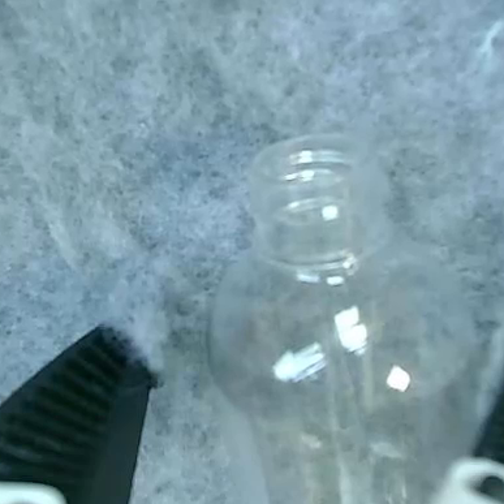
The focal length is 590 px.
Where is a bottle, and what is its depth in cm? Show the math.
Position in the image: (345, 345)
Edges: (209, 336), (476, 336)
Apparent size = 476 - 209 = 267 px
True size ≈ 5.1 cm
Distance = focal length · true size / apparent size = 590 · 5.1 / 267 = 11.3 cm
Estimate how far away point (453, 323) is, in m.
0.111
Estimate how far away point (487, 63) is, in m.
0.094
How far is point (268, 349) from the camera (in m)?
0.112
